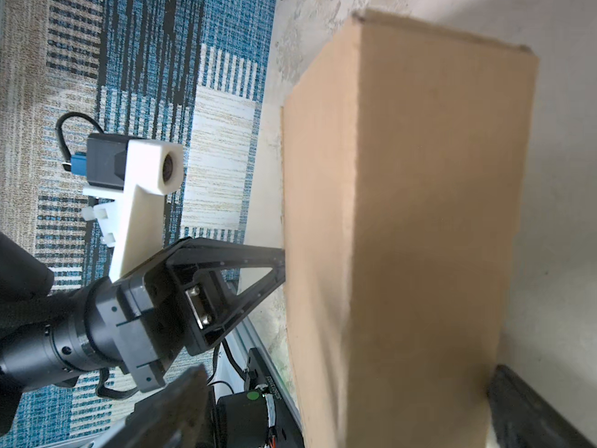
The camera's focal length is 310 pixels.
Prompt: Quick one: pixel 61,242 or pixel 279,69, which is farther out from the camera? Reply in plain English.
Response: It's pixel 61,242.

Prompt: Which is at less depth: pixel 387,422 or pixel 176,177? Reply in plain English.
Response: Pixel 387,422 is nearer.

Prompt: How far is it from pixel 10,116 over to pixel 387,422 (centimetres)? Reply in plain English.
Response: approx 65.4 cm

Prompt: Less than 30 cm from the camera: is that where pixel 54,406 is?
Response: nope

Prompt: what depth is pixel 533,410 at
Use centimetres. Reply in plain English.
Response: It's roughly 6.8 cm from the lens.

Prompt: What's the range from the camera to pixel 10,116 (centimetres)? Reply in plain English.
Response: Somewhere near 52.2 cm.

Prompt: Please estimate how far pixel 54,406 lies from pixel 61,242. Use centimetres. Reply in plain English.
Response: Best guess: 27.8 cm.

